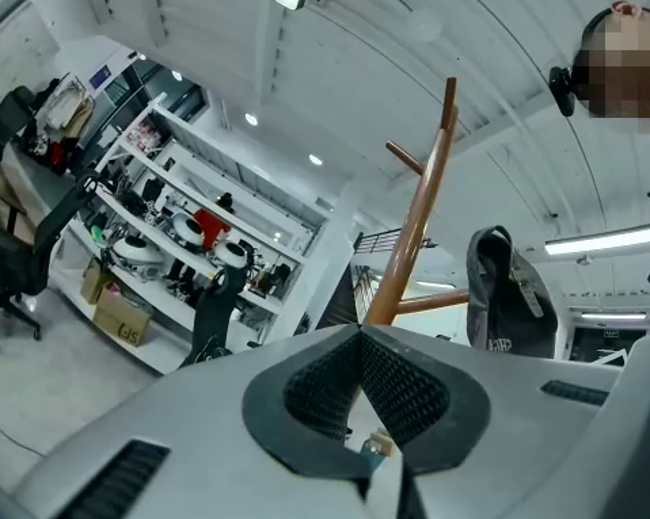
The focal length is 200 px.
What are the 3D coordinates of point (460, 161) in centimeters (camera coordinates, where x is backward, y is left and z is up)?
(-136.9, -113.4, 80.2)

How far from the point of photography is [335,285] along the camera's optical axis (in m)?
4.10

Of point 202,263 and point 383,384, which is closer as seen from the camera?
point 383,384

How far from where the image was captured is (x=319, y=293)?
418.2 cm

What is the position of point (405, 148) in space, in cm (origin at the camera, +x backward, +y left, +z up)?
(-180.1, -80.8, 113.4)

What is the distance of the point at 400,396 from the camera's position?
0.08 m

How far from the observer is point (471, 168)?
5.058ft

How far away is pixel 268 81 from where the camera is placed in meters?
1.65

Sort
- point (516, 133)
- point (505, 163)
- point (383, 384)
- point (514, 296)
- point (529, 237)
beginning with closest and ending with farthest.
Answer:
point (383, 384) < point (514, 296) < point (516, 133) < point (505, 163) < point (529, 237)

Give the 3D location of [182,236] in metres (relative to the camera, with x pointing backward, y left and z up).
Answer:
(-1.563, 1.185, 0.156)

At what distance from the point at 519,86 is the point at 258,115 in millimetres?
2633

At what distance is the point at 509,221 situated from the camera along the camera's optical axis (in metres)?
1.85

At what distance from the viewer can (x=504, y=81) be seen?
72.6 cm

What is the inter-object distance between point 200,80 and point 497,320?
343.7 cm

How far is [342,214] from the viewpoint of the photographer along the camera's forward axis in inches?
84.85

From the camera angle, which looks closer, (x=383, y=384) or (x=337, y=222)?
(x=383, y=384)

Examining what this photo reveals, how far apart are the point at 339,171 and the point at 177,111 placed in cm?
619.6

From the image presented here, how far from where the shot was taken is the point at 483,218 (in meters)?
2.09

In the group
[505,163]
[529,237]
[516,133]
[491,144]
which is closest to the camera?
[516,133]

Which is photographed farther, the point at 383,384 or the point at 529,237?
the point at 529,237

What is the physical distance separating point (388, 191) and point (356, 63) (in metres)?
1.49

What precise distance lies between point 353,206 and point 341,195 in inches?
7.18

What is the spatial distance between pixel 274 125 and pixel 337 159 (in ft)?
2.85
